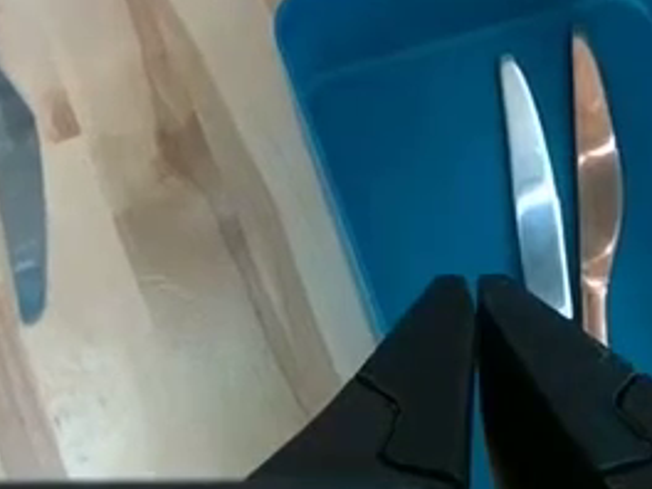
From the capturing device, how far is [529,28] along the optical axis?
1.109ft

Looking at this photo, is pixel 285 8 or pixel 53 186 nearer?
pixel 285 8

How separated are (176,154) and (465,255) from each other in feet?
0.396

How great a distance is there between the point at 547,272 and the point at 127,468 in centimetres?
17.1

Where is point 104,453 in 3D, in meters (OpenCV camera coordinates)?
(-0.076, 0.073, 0.297)

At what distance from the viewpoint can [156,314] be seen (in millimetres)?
308

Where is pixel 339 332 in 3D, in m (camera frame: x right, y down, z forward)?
(0.006, 0.033, 0.310)

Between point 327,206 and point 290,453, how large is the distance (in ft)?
0.840

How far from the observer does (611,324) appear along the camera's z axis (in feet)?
1.035

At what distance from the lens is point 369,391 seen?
73mm

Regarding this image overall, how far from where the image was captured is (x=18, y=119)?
32.0 centimetres

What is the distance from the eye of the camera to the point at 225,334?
12.11 inches

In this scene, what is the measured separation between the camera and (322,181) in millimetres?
315

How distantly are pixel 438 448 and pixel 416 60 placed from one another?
286 mm

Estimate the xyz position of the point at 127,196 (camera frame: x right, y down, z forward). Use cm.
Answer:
(-7.5, -1.9, 31.7)

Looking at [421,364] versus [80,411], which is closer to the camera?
[421,364]

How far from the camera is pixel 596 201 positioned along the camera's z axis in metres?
0.321

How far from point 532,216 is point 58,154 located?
0.613 ft

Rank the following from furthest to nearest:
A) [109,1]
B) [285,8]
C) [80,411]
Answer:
[109,1]
[80,411]
[285,8]

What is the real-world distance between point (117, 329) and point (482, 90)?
6.81 inches

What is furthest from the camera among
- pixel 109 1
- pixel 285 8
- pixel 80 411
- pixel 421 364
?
pixel 109 1

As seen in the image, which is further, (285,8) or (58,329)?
(58,329)

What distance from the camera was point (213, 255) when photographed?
1.029ft
